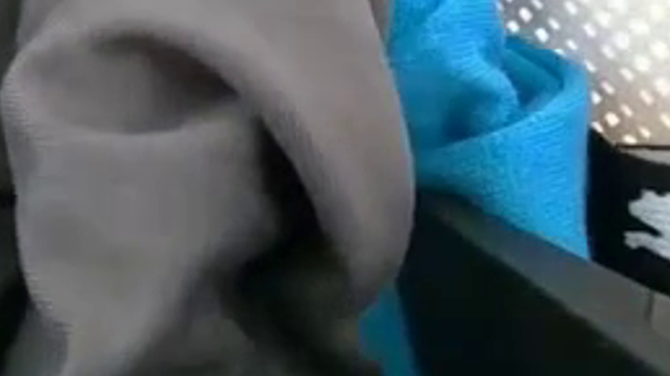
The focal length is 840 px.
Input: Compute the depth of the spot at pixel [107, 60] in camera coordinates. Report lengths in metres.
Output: 0.072 m
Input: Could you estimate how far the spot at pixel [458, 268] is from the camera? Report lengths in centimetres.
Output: 9.7 cm
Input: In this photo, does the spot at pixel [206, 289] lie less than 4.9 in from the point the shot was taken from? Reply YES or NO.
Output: YES
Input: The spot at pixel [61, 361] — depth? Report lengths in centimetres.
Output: 6.7 cm
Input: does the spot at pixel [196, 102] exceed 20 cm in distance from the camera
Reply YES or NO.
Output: NO
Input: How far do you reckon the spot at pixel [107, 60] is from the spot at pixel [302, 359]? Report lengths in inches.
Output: 1.3 in
